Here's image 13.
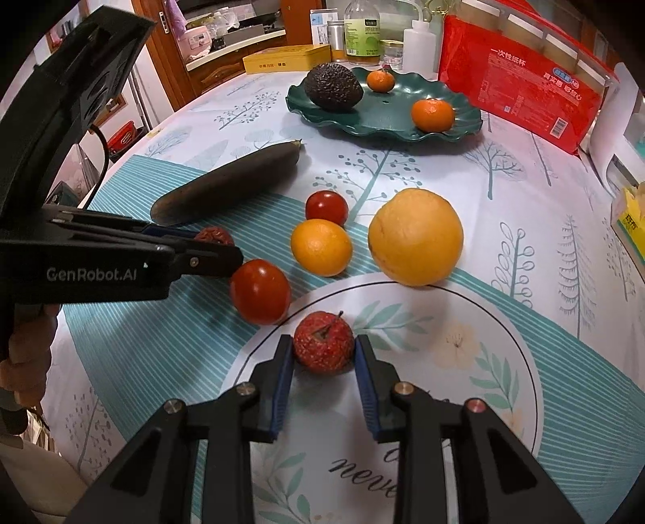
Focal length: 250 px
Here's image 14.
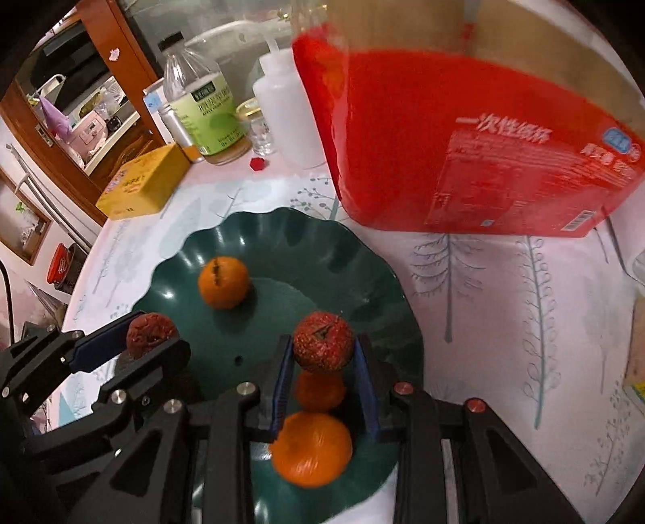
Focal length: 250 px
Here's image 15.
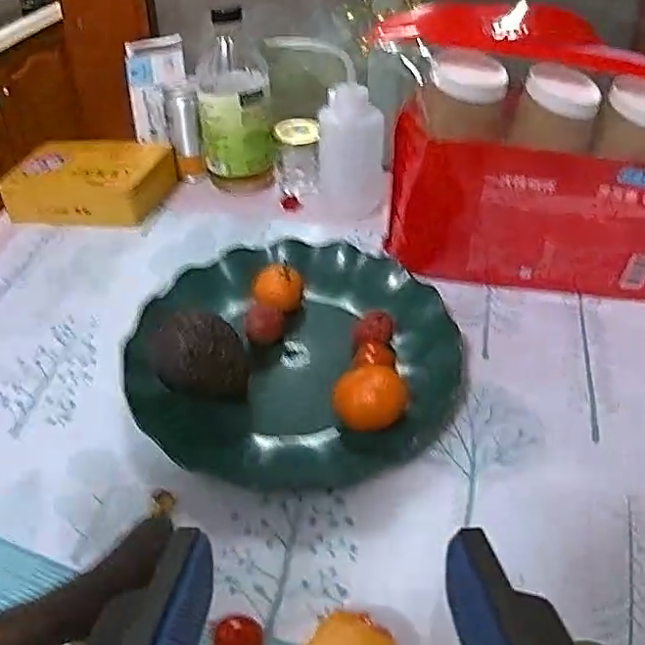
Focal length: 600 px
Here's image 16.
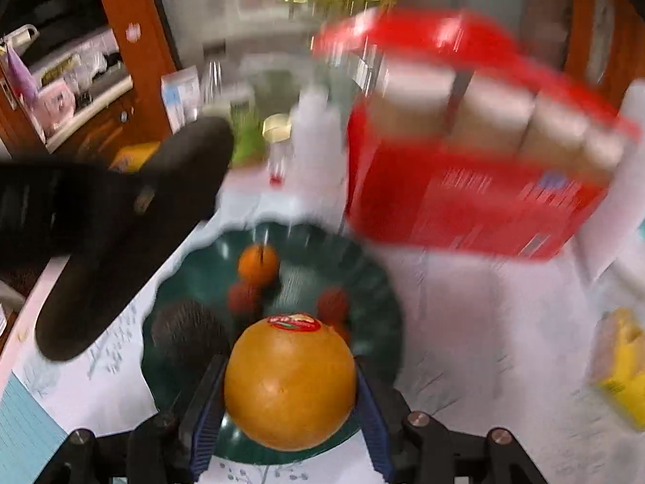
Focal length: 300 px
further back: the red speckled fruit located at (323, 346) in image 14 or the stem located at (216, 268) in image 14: The stem.
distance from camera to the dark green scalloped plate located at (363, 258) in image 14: 15.7 centimeters.
